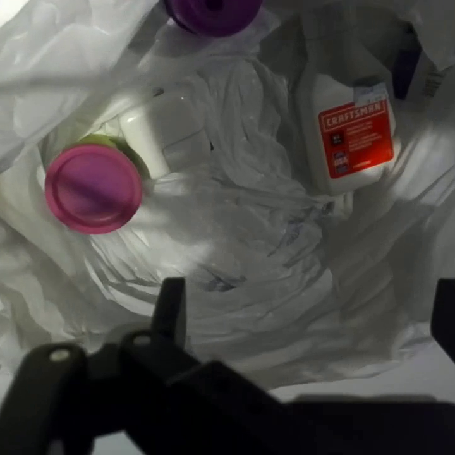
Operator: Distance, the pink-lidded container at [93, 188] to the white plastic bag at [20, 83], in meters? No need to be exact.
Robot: 0.06 m
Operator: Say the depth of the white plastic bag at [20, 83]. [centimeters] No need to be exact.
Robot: 21 cm
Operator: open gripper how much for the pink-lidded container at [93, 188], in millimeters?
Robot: 51 mm
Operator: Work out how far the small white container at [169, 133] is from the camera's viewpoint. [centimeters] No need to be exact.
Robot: 27 cm
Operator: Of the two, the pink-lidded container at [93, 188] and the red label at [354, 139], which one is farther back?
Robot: The red label
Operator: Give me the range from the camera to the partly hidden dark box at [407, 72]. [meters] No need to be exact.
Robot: 0.28 m
